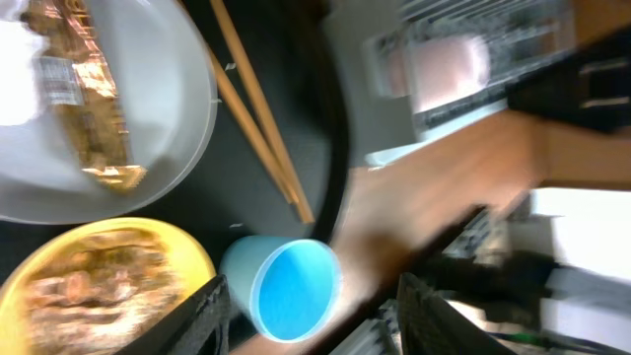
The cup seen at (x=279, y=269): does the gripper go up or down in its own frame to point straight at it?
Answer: Shift down.
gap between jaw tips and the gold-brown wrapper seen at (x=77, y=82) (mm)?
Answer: 219 mm from the fingertips.
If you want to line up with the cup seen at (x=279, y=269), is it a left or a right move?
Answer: Easy: left.
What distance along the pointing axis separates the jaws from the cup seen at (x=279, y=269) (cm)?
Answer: 16.3 cm more.
